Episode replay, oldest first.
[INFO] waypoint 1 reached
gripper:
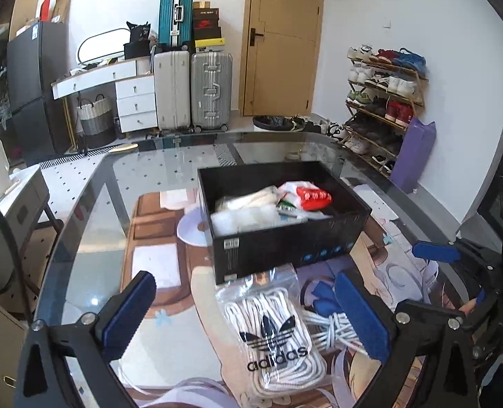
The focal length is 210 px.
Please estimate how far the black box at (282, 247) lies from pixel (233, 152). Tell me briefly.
roughly 14 inches
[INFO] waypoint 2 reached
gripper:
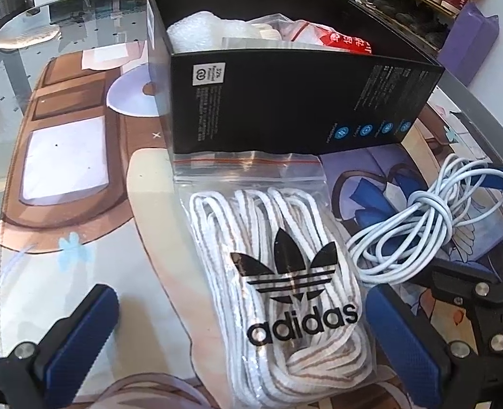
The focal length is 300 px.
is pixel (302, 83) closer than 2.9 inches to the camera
no
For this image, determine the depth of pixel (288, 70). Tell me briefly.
Around 5 inches.
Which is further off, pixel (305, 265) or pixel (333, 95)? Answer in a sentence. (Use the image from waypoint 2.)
That's pixel (333, 95).
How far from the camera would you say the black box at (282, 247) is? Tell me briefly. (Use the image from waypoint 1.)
Looks like 8 inches.
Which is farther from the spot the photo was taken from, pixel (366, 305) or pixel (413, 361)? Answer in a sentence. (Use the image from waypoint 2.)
Pixel (366, 305) lies farther out.
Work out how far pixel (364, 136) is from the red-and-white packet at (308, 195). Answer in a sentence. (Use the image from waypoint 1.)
My estimate is 64 inches.
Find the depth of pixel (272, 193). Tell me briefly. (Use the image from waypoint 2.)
Roughly 5 inches from the viewpoint.
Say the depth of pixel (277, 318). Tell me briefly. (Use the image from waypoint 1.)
Roughly 6 inches.
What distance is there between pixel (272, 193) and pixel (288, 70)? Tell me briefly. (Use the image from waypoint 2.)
Around 2 inches, point to point.
